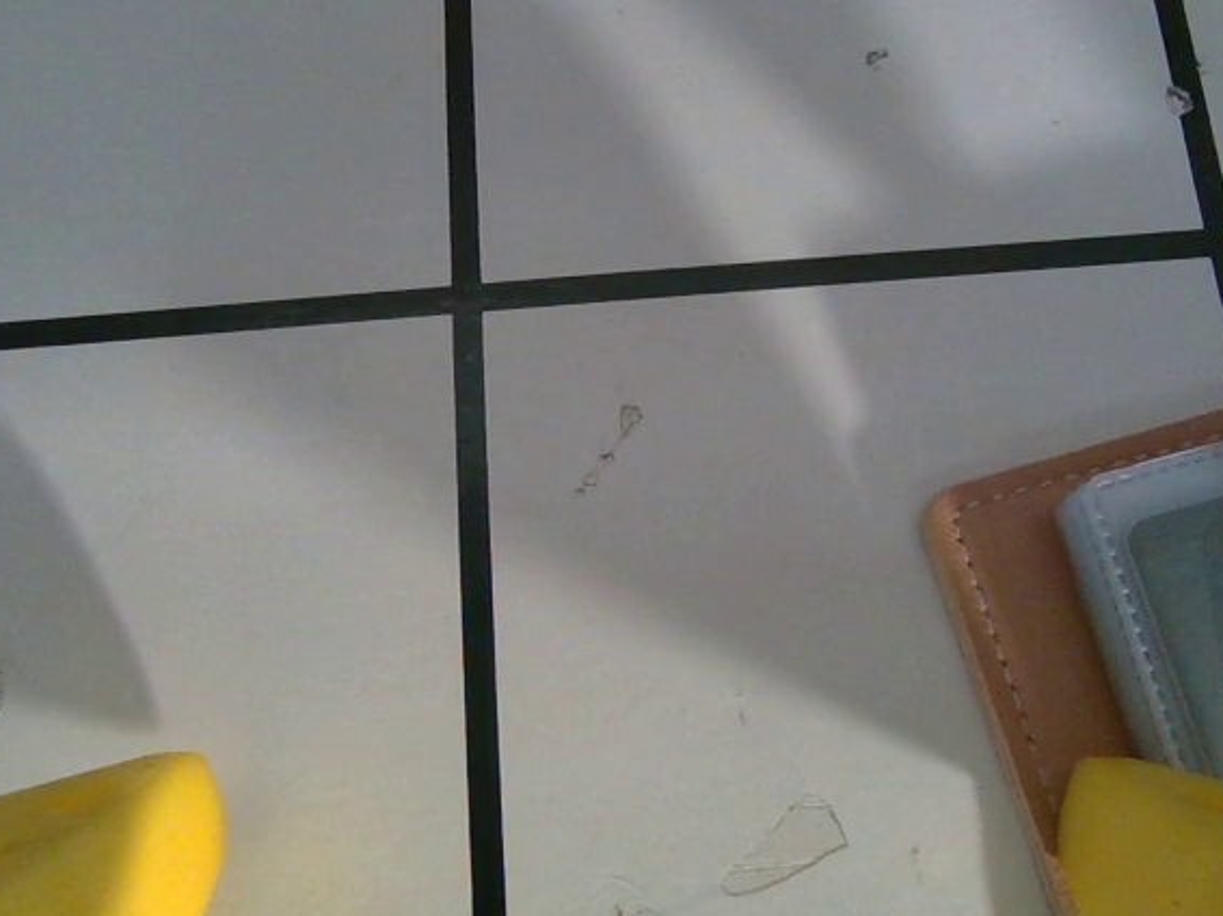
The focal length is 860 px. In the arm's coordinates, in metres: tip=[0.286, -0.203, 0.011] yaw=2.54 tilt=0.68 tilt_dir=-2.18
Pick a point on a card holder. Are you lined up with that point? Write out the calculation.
Card holder: pixel (1195, 547)
Where the gripper would land if it went straight down: (638, 792)
Gap right in the image ≈ 0.064 m
Gap up in the image ≈ 0.027 m
Image right, in the arm's axes = (cos(yaw), sin(yaw)) = (cos(2.54), sin(2.54)) = (-0.824, 0.566)
Image up, in the arm's axes = (-sin(yaw), cos(yaw)) = (-0.566, -0.824)
Move = gap right · image right + gap up · image up = 0.064 · (-0.824, 0.566) + 0.027 · (-0.566, -0.824) = (-0.068, 0.014) m
Target = tip + move = (0.286, -0.203) + (-0.068, 0.014) = (0.218, -0.189) m
Distance to move = √((-0.068)² + 0.014²) = 0.069 m
Lined up (within 0.02 m)? 0.069 ≥ 0.02, so no
